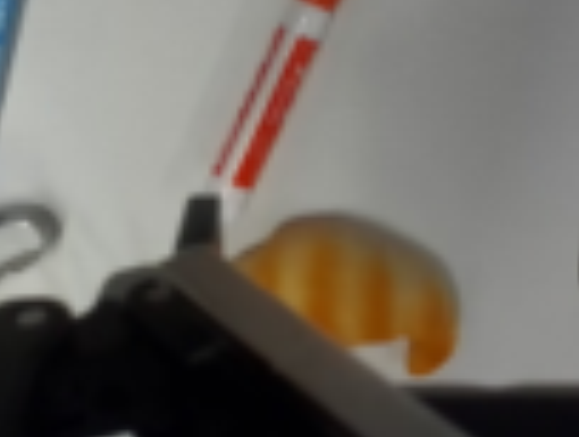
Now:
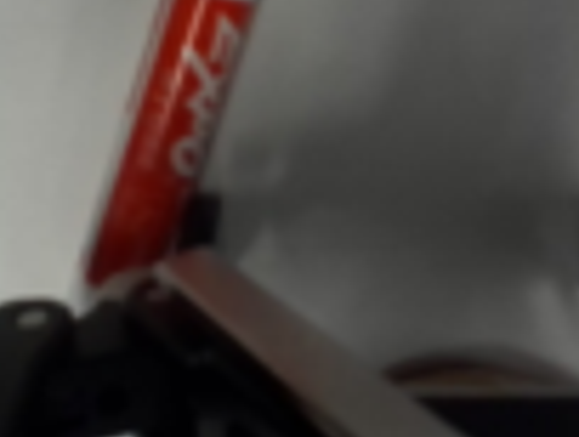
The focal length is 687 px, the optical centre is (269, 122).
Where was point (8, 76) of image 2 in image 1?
[99, 34]
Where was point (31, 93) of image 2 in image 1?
[110, 44]
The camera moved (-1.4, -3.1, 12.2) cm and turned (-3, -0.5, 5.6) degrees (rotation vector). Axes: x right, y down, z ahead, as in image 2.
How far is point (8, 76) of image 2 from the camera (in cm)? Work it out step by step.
In image 1: (99, 34)
Lens distortion: small
With the camera's turn undone = (99, 34) rotated by (3, 0.5, -5.6) degrees = (95, 14)
Parallax in x = 95 - 8 = 87 px
Pixels from centre = 95 - 269 = -174 px
Depth = (focal length × move right - pixels from centre × move ahead) / parallax = (687 × (-1.4) - (-174) × 12.2) / 87 = (-961.8 - (-2122.8)) / 87 = 1161 / 87 = 13.3 cm
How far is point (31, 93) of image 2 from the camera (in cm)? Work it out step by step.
In image 1: (110, 44)
Lens distortion: small
With the camera's turn undone = (110, 44) rotated by (3, 0.5, -5.6) degrees = (107, 23)
Parallax in x = 107 - 31 = 76 px
Pixels from centre = 107 - 269 = -162 px
Depth = (focal length × move right - pixels from centre × move ahead) / parallax = (687 × (-1.4) - (-162) × 12.2) / 76 = (-961.8 - (-1976.4)) / 76 = 1014.6 / 76 = 13.3 cm
